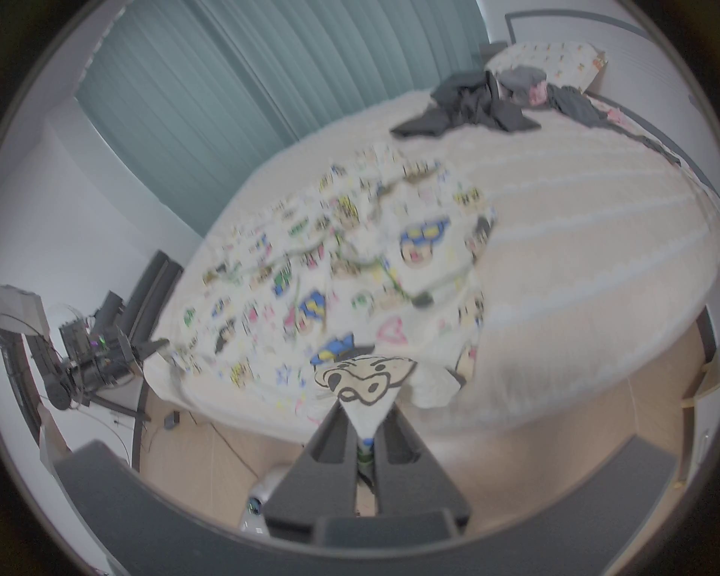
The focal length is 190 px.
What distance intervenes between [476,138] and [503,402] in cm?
42.8

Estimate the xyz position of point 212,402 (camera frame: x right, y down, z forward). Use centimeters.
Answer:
(-23.5, 18.2, 23.4)

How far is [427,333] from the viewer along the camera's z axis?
0.153 meters

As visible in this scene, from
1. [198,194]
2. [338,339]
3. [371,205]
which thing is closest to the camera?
[338,339]

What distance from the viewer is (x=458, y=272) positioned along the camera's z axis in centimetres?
17.0

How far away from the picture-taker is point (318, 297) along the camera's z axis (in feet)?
0.718

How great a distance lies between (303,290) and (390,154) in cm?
29.0

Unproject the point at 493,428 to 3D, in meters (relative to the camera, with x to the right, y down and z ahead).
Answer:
(0.104, 0.109, 0.112)

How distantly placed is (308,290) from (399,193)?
0.628 ft

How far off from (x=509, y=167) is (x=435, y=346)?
11.27 inches

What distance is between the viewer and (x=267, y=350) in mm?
217

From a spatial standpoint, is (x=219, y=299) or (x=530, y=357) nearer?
(x=530, y=357)

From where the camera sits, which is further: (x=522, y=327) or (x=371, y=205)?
(x=371, y=205)

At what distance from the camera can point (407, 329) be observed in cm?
16.0

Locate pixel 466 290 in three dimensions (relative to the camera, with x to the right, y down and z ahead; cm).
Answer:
(9.5, 0.1, 15.9)

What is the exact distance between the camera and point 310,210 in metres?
0.355

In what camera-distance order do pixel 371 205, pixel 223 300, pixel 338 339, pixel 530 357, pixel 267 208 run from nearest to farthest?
pixel 530 357 → pixel 338 339 → pixel 371 205 → pixel 223 300 → pixel 267 208

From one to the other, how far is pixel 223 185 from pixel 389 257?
212.0 cm

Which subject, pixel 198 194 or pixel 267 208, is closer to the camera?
pixel 267 208

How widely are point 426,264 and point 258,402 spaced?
245 mm

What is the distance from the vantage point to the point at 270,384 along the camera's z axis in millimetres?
196

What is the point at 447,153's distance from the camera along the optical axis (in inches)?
11.12

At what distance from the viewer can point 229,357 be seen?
0.794 feet
